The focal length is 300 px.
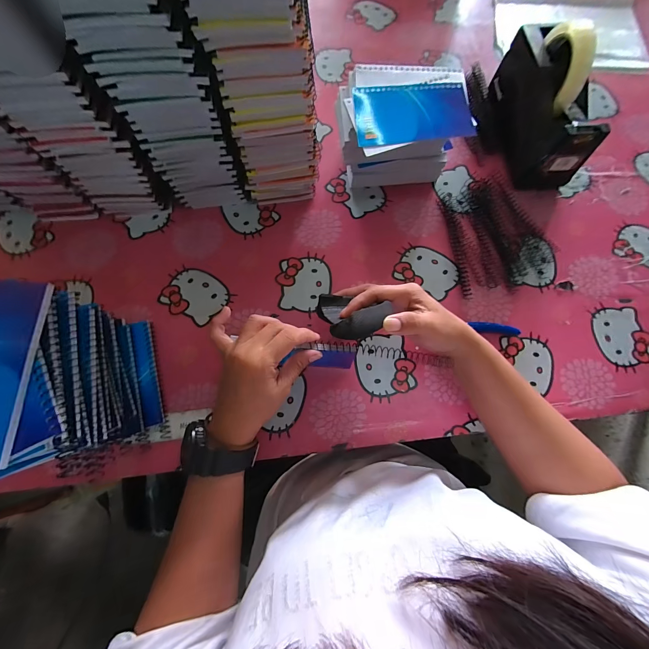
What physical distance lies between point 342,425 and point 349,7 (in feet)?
2.37

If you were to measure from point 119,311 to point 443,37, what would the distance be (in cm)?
71.5

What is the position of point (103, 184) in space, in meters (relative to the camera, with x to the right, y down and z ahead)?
(-0.283, -0.179, 0.378)

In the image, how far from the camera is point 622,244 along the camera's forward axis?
0.43m

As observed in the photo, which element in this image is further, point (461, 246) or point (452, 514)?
point (461, 246)

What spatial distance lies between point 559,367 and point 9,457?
21.64 inches

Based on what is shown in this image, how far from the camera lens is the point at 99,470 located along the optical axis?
0.847ft

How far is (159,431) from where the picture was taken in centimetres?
35.0

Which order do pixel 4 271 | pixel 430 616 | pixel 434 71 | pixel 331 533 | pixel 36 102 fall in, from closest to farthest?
pixel 430 616 → pixel 331 533 → pixel 36 102 → pixel 434 71 → pixel 4 271

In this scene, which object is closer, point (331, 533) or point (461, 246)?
point (331, 533)

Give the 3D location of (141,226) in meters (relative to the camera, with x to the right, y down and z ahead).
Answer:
(-0.262, -0.140, 0.423)

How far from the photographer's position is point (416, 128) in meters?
0.33

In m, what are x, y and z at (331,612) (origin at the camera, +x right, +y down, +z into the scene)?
(0.004, 0.166, 0.170)

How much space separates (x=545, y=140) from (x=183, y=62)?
1.497 feet

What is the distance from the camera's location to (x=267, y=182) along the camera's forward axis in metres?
0.40

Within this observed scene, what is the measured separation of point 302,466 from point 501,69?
0.66 metres

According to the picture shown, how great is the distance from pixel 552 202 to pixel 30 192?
0.73 meters

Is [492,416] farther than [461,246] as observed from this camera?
No

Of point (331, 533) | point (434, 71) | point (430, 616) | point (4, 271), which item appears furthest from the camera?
point (4, 271)

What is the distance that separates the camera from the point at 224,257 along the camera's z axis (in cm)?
41.5

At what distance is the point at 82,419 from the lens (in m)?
0.25

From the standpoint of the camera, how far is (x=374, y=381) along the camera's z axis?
1.229 feet

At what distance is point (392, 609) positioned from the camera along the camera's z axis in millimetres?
170
